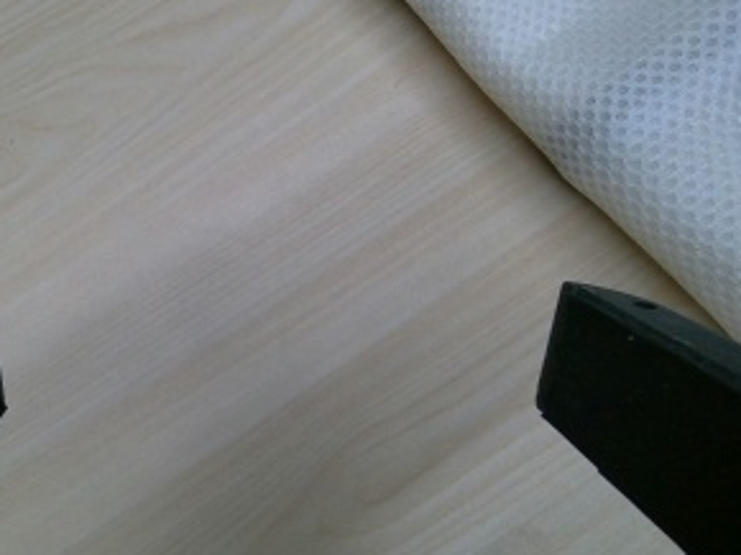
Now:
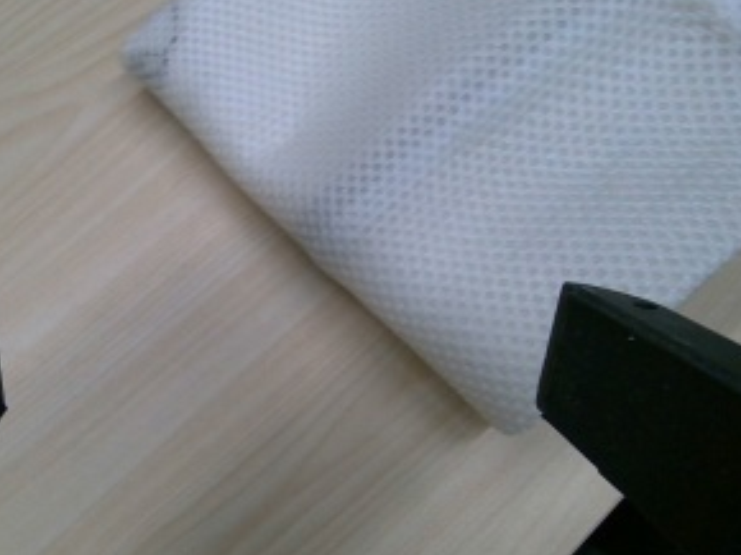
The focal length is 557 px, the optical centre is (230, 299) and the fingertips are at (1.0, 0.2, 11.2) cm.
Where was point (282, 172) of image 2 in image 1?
[543, 70]
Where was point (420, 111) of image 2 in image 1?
[740, 6]
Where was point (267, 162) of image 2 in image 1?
[525, 58]
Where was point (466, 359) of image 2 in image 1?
out of view
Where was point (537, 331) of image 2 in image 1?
out of view
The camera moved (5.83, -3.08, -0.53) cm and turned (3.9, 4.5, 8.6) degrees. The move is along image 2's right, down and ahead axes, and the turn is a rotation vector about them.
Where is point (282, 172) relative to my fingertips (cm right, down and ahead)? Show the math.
Same point in image 1: (543, 70)
Lens distortion: small
With the camera's turn undone = (543, 70) rotated by (-3.9, -4.5, -8.6) degrees = (448, 83)
Shift in x = 448 - 282 = 166 px
Pixels from centre = 448 - 230 = 218 px
Depth = (focal length * move right - pixels from centre * move ahead) / shift = (557 * 5.83 - 218 * (-0.53)) / 166 = (3247.31 - (-115.54)) / 166 = 3362.85 / 166 = 20.3 cm
Right of the camera = (x - centre x) * depth / focal length = (282 - 230) * 20.3 / 557 = 1.9 cm
Down from the camera = (y - centre y) * depth / focal length = (172 - 299) * 20.3 / 557 = -4.6 cm
From the fingertips = (right, down, depth) - fingertips = (1.9, -4.6, 20.3) - (1.0, 0.2, 11.2) = (0.9, -4.8, 9.1) cm
If I closed now, would that point be between the fingertips? no
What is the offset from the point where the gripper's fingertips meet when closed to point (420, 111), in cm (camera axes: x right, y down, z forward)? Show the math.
Same point in image 1: (740, 6)
Lens distortion: small
With the camera's turn undone = (740, 6) rotated by (-3.9, -4.5, -8.6) degrees = (608, 6)
Shift in x = 608 - 420 = 188 px
Pixels from centre = 608 - 230 = 378 px
Depth = (focal length * move right - pixels from centre * move ahead) / shift = (557 * 5.83 - 378 * (-0.53)) / 188 = (3247.31 - (-200.34)) / 188 = 3447.65 / 188 = 18.3 cm
Right of the camera = (x - centre x) * depth / focal length = (420 - 230) * 18.3 / 557 = 6.2 cm
Down from the camera = (y - centre y) * depth / focal length = (111 - 299) * 18.3 / 557 = -6.2 cm
From the fingertips = (right, down, depth) - fingertips = (6.2, -6.2, 18.3) - (1.0, 0.2, 11.2) = (5.2, -6.4, 7.1) cm
If I closed now, would that point be between the fingertips? no
